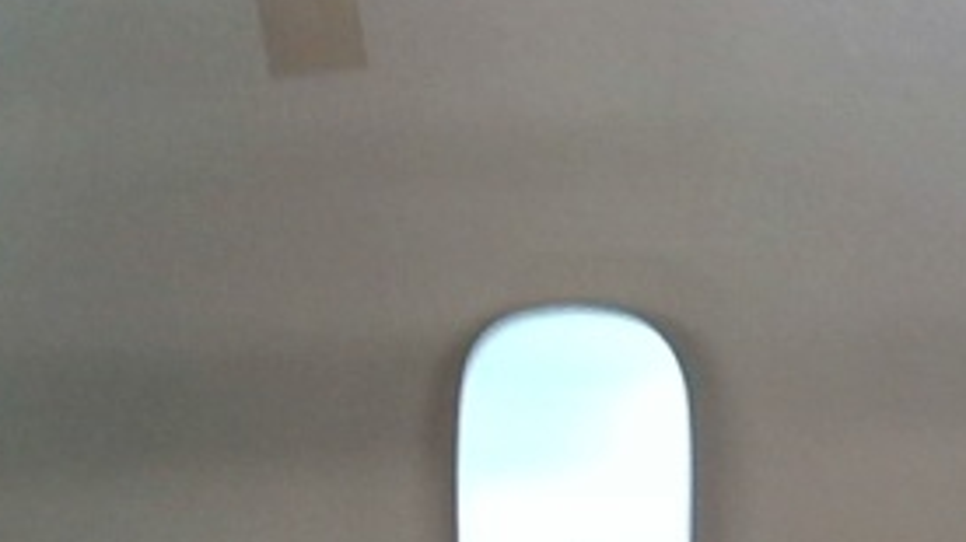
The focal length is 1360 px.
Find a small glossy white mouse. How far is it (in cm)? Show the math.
Pixel: (575, 396)
Opposite edges: (460, 512), (691, 512)
Span in the image = 691 − 460 = 231 px
True span ≈ 5.9 cm
Depth = focal length × true span / span in the image = 1360 × 5.9 / 231 = 34.7 cm
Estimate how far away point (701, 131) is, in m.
0.340
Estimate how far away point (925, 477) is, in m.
0.366
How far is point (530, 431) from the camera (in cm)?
34.3
